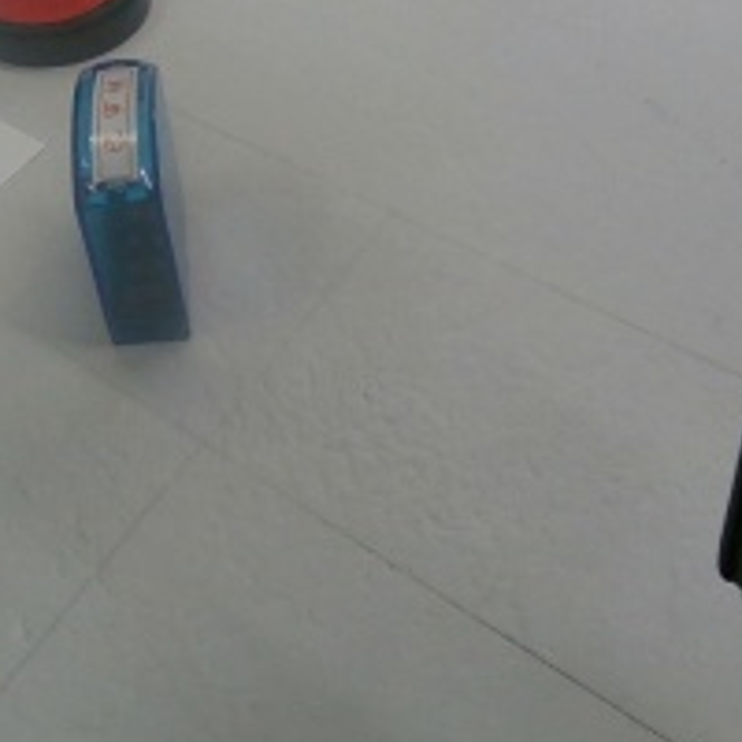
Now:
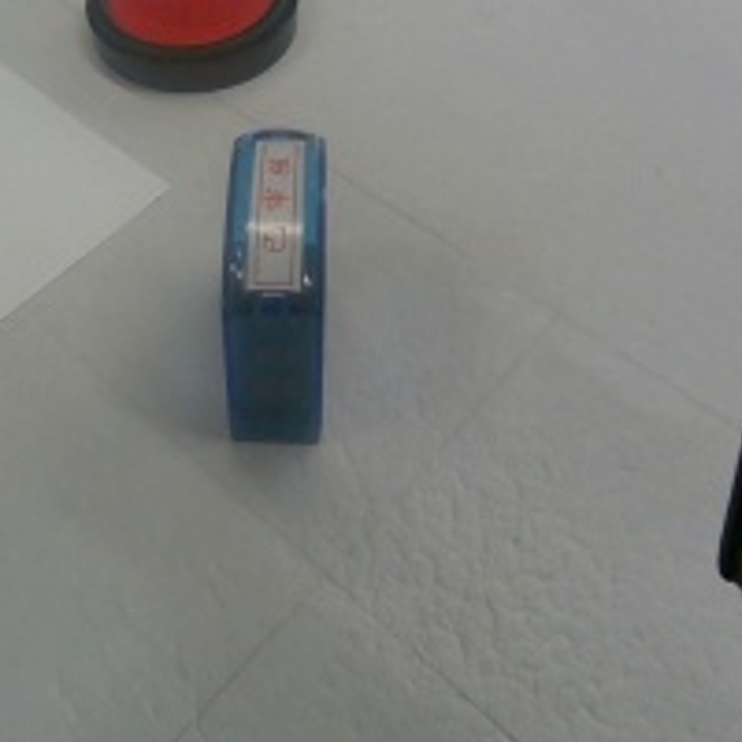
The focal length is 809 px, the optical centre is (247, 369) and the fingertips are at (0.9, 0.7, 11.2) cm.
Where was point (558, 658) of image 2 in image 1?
[406, 483]
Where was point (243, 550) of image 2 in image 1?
[129, 433]
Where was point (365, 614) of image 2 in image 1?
[239, 470]
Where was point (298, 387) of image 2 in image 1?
[161, 290]
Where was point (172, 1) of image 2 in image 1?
out of view
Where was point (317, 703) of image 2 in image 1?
[202, 545]
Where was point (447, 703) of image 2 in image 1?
[312, 530]
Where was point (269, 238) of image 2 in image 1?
[109, 141]
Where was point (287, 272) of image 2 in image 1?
[126, 167]
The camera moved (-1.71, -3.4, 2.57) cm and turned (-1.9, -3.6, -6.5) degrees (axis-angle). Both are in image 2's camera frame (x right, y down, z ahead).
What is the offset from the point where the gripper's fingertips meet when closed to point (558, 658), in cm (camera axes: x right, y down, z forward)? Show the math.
Same point in image 1: (406, 483)
Lens distortion: small
Corrected for the turn = (406, 483) rotated by (1.9, 3.6, 6.5) degrees = (446, 477)
Shift in y = 477 - 658 = -181 px
Pixels from centre = 477 - 369 = 108 px
Depth = (focal length · move down - pixels from centre · move ahead) / shift = (809 · (-3.4) - 108 · 2.57) / (-181) = (-2750.6 - 277.56) / (-181) = -3028.16 / (-181) = 16.7 cm
Right of the camera = (x - centre x) · depth / focal length = (558 - 247) · 16.7 / 809 = 6.4 cm
Down from the camera = (y - centre y) · depth / focal length = (658 - 369) · 16.7 / 809 = 6.0 cm
Offset = (right, down, depth) - fingertips = (6.4, 6.0, 16.7) - (0.9, 0.7, 11.2) = (5.5, 5.3, 5.5) cm
Would closing now pinch that exact spot? no
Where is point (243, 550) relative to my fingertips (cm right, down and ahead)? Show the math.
Same point in image 1: (129, 433)
Lens distortion: small
Corrected for the turn = (129, 433) rotated by (1.9, 3.6, 6.5) degrees = (176, 395)
Shift in y = 395 - 550 = -155 px
Pixels from centre = 395 - 369 = 26 px
Depth = (focal length · move down - pixels from centre · move ahead) / shift = (809 · (-3.4) - 26 · 2.57) / (-155) = (-2750.6 - 66.82) / (-155) = -2817.42 / (-155) = 18.2 cm
Right of the camera = (x - centre x) · depth / focal length = (243 - 247) · 18.2 / 809 = -0.1 cm
Down from the camera = (y - centre y) · depth / focal length = (550 - 369) · 18.2 / 809 = 4.1 cm
Offset = (right, down, depth) - fingertips = (-0.1, 4.1, 18.2) - (0.9, 0.7, 11.2) = (-1.0, 3.4, 7.0) cm
Would closing now pinch that exact spot? no
